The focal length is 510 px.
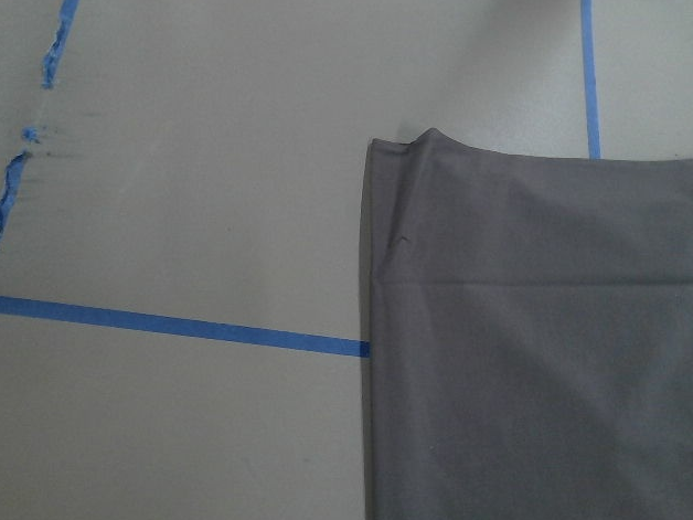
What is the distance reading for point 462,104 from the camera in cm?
38.9

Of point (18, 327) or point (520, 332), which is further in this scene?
point (520, 332)

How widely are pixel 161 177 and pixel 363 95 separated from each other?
0.15 metres

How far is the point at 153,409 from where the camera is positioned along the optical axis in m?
0.29

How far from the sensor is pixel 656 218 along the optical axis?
387mm

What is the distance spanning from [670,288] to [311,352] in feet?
0.87

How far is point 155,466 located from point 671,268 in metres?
0.37

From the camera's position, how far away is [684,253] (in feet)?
1.25

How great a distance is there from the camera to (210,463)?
0.941ft

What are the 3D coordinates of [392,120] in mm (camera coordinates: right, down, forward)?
(33, -101, 374)

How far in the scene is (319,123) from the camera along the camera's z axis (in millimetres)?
363

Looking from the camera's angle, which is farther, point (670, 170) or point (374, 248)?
point (670, 170)

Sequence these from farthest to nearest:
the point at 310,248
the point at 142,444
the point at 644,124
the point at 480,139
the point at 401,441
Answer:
the point at 644,124 → the point at 480,139 → the point at 310,248 → the point at 401,441 → the point at 142,444

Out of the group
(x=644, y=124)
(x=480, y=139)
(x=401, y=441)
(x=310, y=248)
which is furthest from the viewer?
(x=644, y=124)

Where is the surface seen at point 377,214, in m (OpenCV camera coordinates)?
(0.021, -0.031, 0.348)

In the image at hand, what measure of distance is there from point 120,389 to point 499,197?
0.906ft

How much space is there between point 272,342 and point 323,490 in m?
0.09

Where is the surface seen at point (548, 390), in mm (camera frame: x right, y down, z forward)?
(131, 84, 330)

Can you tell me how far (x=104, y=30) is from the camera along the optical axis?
1.169 ft

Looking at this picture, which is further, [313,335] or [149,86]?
[149,86]

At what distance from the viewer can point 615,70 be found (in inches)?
16.72

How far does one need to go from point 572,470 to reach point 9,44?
0.46 meters

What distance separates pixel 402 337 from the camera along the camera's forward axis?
0.32 m
